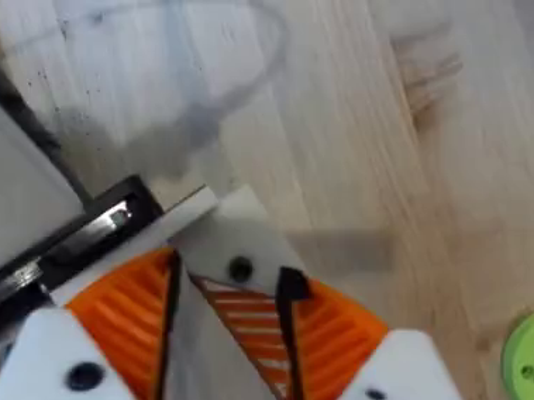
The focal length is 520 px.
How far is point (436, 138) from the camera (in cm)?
37.4
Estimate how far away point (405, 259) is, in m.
0.377
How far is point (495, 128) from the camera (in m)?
0.372
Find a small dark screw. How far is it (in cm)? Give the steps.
Pixel: (85, 375)
Edge pixels: (66, 376), (103, 376)
Apparent size = 103 − 66 = 37 px
Real size ≈ 1.0 cm
Depth = focal length × real size ÷ apparent size = 520 × 1.0 ÷ 37 = 14.1 cm
